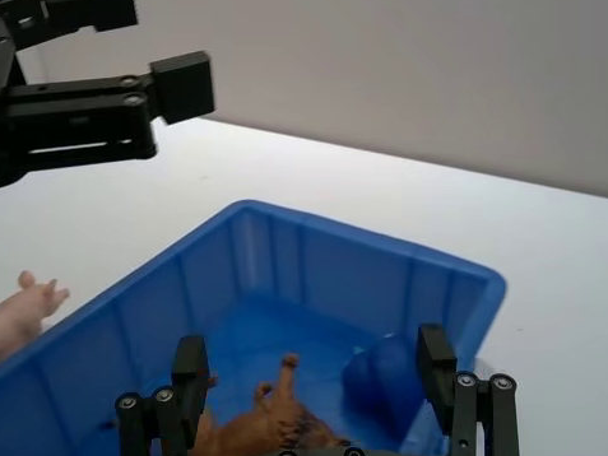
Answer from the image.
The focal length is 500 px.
Query: What's the distance from my viewpoint to the point at (386, 103), in inches?
Result: 21.5 inches.
Query: For the point at (218, 405) and the point at (444, 338), which is farther from the camera?
Result: The point at (218, 405).
Query: What depth would a depth sensor at the camera report for the point at (96, 256), in inches?
Result: 16.6 inches.
Query: Between the point at (386, 103) and the point at (524, 128), how far is it, in inches?
Result: 5.6 inches.
Query: Find the depth of the point at (524, 128). In inches, please.
Result: 19.2 inches.
Query: For this image, determine the depth of the point at (561, 163). In inches, please.
Result: 19.2 inches.
Query: Distance of the point at (49, 178) from the lens, in inches?
Result: 21.2 inches.
